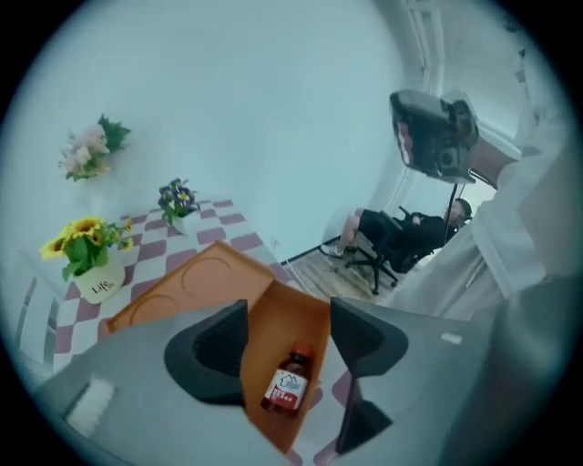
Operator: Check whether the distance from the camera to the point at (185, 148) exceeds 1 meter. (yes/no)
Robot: no
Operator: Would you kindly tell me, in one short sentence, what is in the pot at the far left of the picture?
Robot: It holds yellow sunflowers with green leaves.
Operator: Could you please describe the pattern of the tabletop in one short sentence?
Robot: The tabletop has a checkered pattern of white and dull purple squares.
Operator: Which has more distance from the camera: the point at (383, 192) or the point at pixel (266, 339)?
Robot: the point at (383, 192)
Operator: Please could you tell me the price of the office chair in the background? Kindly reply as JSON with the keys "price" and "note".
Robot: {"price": null, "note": "The price of the chair can't be told from the photo."}
